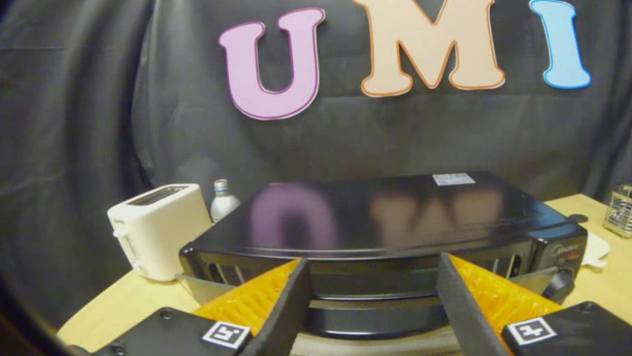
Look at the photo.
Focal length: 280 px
- extra depth of the white slot toaster located at (160,228) over the black toaster oven located at (383,220): 0.213 m.
- larger camera distance the control knobs located at (560,279) or the small bottle located at (223,199): The small bottle.
- the black toaster oven located at (383,220)–the white slot toaster located at (160,228) distance: 0.404 m.
- 3D dist the spot at (191,105) to the control knobs located at (560,279): 0.873 m.
- the spot at (581,223) depth: 0.397 m.
- additional distance the spot at (191,105) beyond the spot at (508,256): 0.577 m.
